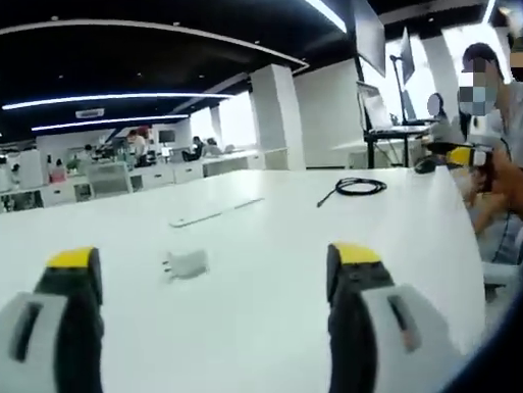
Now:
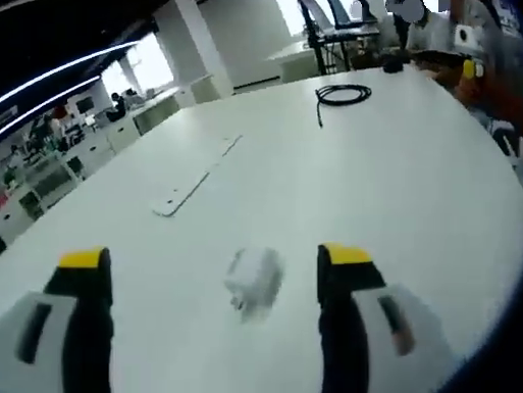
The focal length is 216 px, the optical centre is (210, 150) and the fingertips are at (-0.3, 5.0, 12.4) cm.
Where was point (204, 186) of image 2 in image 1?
[210, 218]
